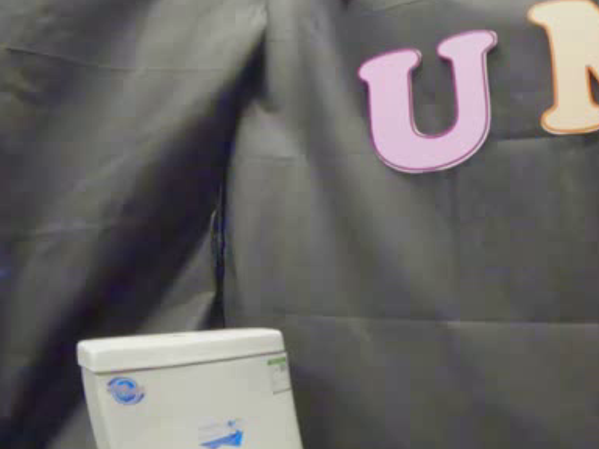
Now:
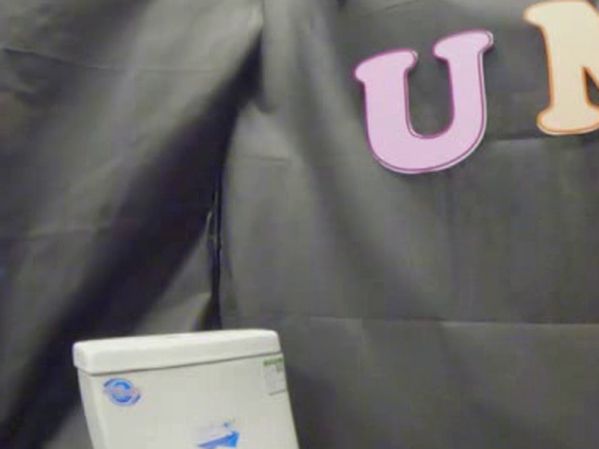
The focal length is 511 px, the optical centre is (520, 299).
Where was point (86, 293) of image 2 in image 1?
[90, 292]
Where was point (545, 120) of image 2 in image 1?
[548, 120]
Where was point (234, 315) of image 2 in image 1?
[238, 314]
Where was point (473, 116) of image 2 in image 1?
[477, 115]
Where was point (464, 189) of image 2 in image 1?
[467, 188]
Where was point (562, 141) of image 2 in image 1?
[566, 140]
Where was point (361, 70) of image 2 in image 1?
[365, 70]
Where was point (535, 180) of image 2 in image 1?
[539, 179]
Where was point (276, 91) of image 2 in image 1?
[280, 90]
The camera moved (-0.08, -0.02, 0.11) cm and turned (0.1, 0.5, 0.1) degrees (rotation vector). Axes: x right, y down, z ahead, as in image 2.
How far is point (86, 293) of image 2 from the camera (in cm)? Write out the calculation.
In image 1: (90, 292)
Lens distortion: too large to triangulate
Estimated depth ≈ 73.0 cm
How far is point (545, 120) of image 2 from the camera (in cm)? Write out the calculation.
In image 1: (548, 120)
Lens distortion: too large to triangulate
Estimated depth ≈ 86.5 cm
